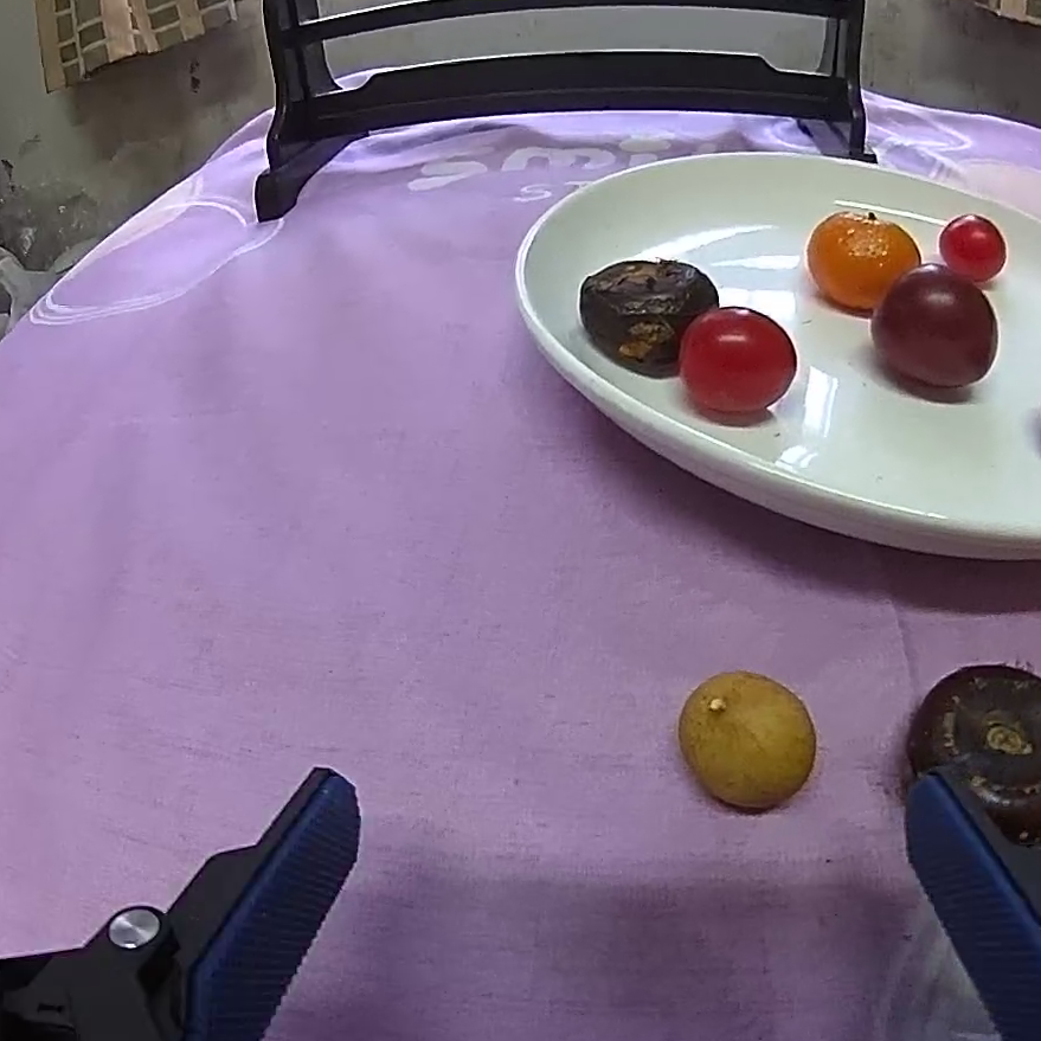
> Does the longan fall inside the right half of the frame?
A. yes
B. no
A. yes
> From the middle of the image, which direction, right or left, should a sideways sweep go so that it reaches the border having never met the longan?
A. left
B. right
A. left
